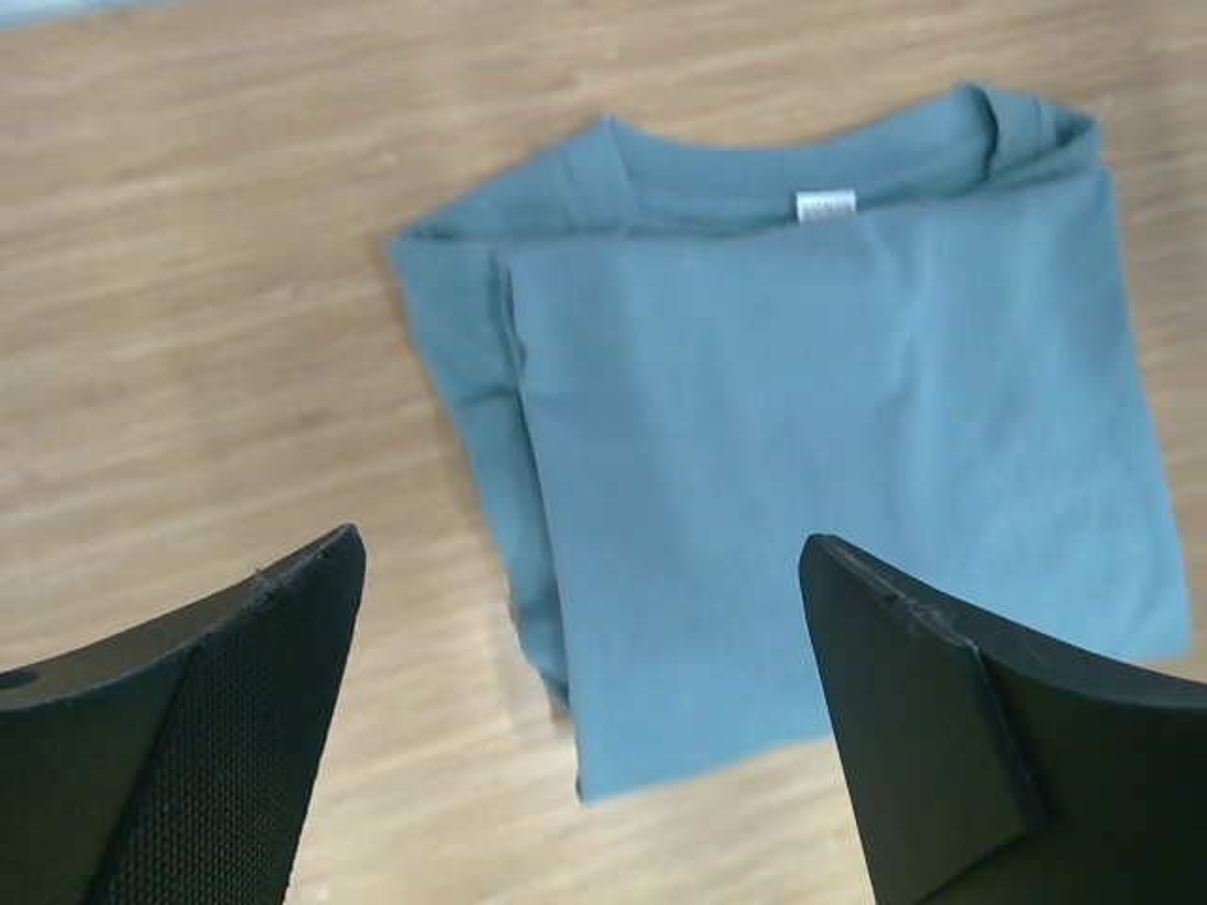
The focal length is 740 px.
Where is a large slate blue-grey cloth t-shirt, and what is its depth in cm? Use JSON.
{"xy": [706, 357], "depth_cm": 25.2}
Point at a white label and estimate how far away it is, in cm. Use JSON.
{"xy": [815, 206], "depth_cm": 28.0}
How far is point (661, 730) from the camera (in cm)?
24.0
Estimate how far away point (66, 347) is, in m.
0.246
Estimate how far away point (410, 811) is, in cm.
27.6
